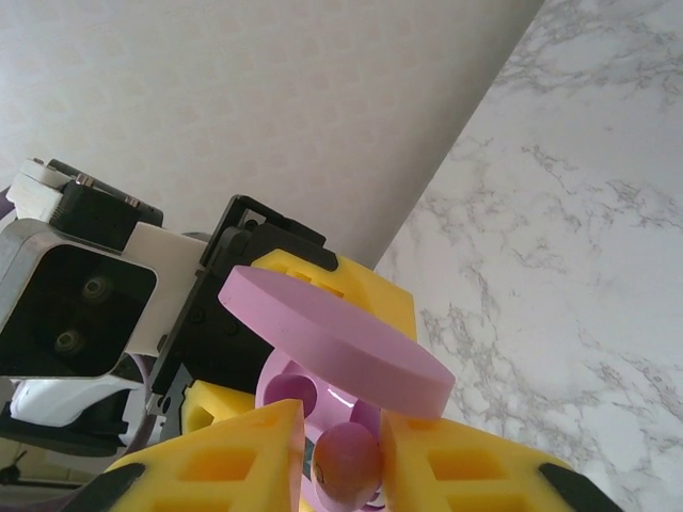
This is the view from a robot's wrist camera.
Identify the one closer to the camera: the point at x=488, y=190 or the earbud at x=347, y=461.
=> earbud at x=347, y=461
the point at x=363, y=255 or the point at x=16, y=278 nearer to camera
=> point at x=16, y=278
Find the distance between the point at x=308, y=442 and the camera. Use millimetres. Digits only.
=> 110
